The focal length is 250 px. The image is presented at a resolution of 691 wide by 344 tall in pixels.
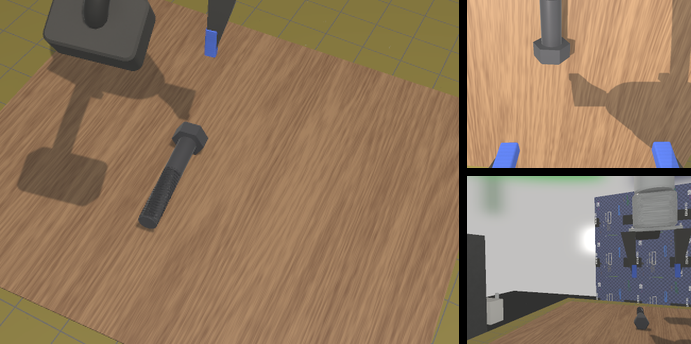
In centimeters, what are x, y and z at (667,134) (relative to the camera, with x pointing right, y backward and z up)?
(9.6, -26.6, -5.5)

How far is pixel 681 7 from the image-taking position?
187mm

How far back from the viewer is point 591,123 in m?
0.257

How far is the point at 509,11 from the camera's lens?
192mm

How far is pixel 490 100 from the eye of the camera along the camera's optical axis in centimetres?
24.1

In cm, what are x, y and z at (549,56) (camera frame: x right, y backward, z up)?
(-2.2, -18.5, 2.1)

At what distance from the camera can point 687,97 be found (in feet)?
0.778

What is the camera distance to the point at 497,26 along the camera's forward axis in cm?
19.8

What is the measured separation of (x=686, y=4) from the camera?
7.31 inches

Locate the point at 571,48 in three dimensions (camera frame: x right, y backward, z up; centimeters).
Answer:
(-0.6, -20.9, 3.0)

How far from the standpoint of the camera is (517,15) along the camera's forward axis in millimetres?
193

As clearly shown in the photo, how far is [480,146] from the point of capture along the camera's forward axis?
0.908ft
